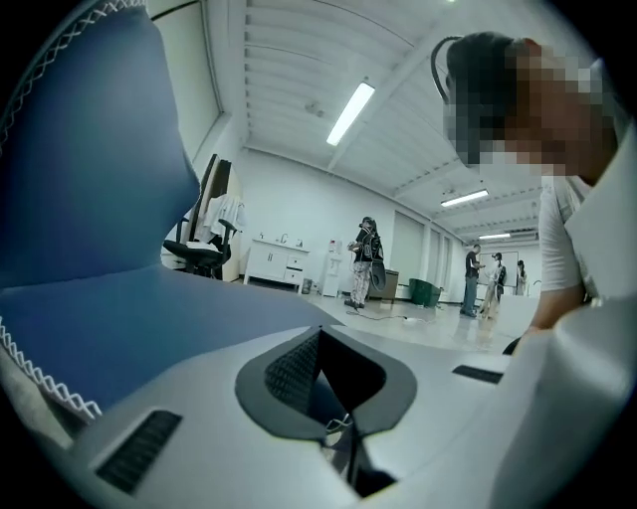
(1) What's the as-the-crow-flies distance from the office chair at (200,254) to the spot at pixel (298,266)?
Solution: Approximately 175 cm
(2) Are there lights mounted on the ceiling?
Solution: Yes, there are.
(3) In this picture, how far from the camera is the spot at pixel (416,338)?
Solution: Approximately 132 cm
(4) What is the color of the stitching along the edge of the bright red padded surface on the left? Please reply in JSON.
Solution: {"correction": "The padded surface on the left is blue, not bright red.", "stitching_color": "white"}
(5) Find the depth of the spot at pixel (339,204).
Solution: Approximately 349 cm
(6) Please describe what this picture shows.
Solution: A wide-angle view from a gripper shows a padded seat-like surface close by on the left, a person with a blurred face on the right, and several people standing in a white-walled room in the background.
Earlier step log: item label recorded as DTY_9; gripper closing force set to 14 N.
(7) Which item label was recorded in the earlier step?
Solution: The recorded item label was DTY_9.
